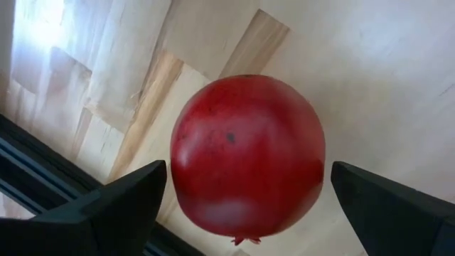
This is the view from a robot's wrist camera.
- State the lateral offset of the dark red fruit with respect to the gripper tips.
- 0.004 metres left
- In this picture, how far from the camera is the dark red fruit?
- 0.086 metres
